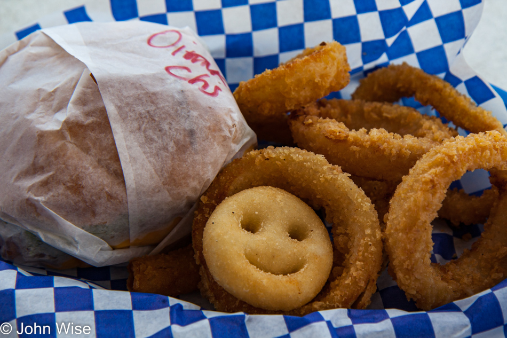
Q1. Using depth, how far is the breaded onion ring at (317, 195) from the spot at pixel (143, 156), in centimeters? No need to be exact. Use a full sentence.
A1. The segment joining the breaded onion ring at (317, 195) and the spot at pixel (143, 156) has a length of 7 cm.

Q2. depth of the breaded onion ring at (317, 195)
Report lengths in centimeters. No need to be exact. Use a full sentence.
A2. Along the camera's viewing axis, the breaded onion ring at (317, 195) is 22 cm out.

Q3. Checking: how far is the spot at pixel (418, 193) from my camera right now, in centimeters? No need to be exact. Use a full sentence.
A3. Seen from the camera, the spot at pixel (418, 193) lies at a depth of 20 cm.

